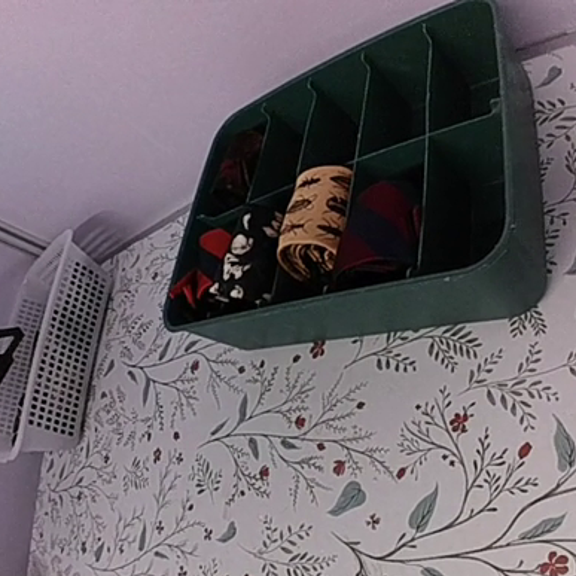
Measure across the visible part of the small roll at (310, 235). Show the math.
Actual span ≈ 8.6 cm
Edge pixels: (298, 280), (329, 167)
Span in pixels = √((329 − 298)² + (280 − 167)²) = 117 px
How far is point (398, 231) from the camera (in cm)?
28.3
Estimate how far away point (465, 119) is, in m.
0.35
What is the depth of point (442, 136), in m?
0.30
